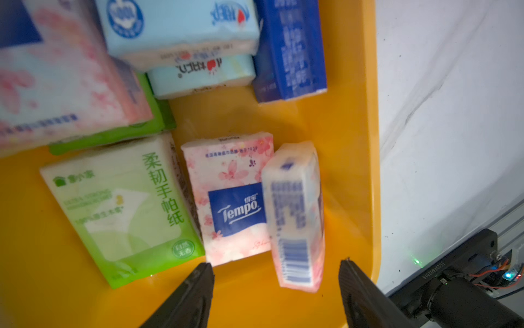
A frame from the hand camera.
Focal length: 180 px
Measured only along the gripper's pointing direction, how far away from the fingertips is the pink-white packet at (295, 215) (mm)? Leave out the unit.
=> 9
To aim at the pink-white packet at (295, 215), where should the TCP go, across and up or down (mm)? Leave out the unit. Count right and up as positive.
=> 14, 24
